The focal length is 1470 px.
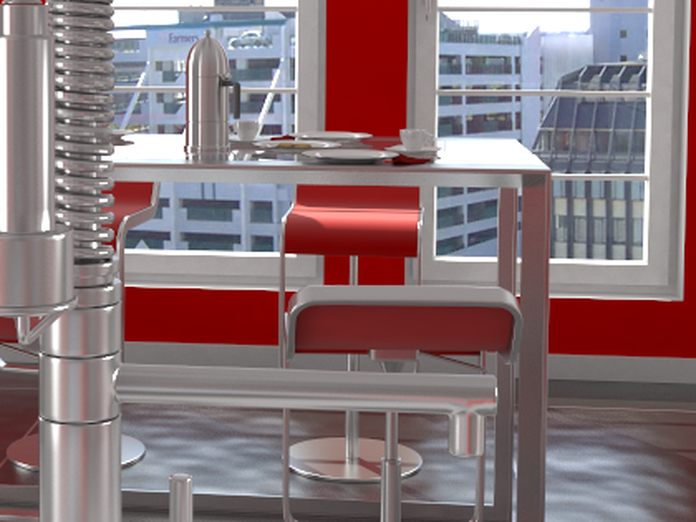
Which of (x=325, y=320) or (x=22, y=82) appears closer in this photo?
(x=22, y=82)

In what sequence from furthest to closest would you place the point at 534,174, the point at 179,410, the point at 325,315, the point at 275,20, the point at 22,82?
1. the point at 275,20
2. the point at 179,410
3. the point at 534,174
4. the point at 325,315
5. the point at 22,82

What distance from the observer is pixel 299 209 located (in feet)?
14.5

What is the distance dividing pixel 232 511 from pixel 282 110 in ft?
6.51

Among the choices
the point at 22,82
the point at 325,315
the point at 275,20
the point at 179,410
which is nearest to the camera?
the point at 22,82

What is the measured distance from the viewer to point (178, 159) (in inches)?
126

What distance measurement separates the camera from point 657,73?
5.48 meters

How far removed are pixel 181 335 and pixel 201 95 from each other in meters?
2.26

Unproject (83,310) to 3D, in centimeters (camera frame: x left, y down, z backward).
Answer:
(13, 2, -70)

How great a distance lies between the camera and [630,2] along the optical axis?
17.9 feet

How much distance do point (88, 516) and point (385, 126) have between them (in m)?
4.75

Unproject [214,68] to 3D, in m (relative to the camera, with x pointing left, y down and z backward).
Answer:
(0.31, -0.45, -3.42)

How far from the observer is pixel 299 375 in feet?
2.37

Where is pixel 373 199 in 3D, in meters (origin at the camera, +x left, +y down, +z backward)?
(-0.08, -0.19, -4.51)

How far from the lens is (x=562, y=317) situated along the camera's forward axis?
5.52m

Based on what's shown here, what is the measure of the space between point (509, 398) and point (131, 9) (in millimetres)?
2388

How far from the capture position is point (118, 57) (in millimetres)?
5523

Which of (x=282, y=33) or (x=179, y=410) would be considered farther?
(x=282, y=33)

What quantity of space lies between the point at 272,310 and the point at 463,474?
1.38 meters

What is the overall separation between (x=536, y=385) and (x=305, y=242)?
3.75 feet

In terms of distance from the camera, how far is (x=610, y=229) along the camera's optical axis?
220 inches

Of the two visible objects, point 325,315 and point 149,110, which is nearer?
point 325,315

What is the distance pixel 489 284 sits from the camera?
5639 mm
